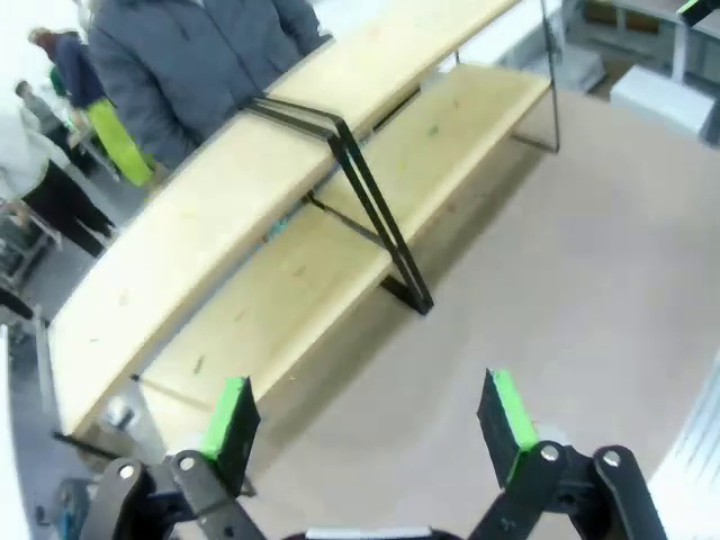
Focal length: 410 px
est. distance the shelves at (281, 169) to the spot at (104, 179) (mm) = 4787
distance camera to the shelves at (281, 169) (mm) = 383
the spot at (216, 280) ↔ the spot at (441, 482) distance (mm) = 384
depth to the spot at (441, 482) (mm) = 491
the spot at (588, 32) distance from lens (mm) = 2057
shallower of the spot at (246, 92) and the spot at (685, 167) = spot at (685, 167)
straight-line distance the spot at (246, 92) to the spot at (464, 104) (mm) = 484
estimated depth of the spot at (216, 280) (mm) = 357
